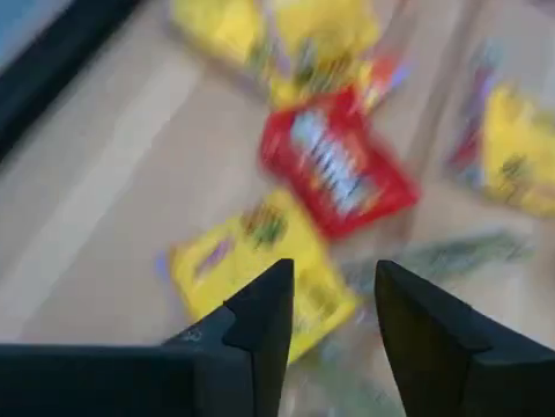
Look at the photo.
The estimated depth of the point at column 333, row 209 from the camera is 0.188 m.
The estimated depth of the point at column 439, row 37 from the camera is 0.258 m.
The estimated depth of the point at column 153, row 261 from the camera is 0.183 m.
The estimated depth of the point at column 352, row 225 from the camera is 0.188 m.
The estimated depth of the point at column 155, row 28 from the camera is 0.227 m.
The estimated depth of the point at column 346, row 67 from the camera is 0.222 m.
